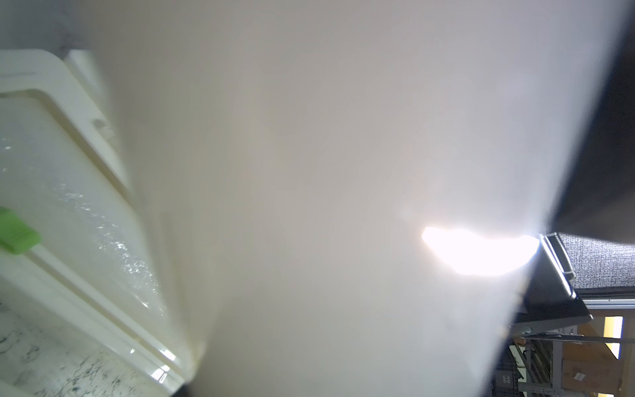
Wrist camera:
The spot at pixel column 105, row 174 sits 6 inches from the camera.
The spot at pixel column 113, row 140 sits 6 inches from the camera.
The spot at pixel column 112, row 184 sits 6 inches from the camera.
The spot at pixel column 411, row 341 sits 8 inches from the camera.
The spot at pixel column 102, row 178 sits 6 inches from the camera.
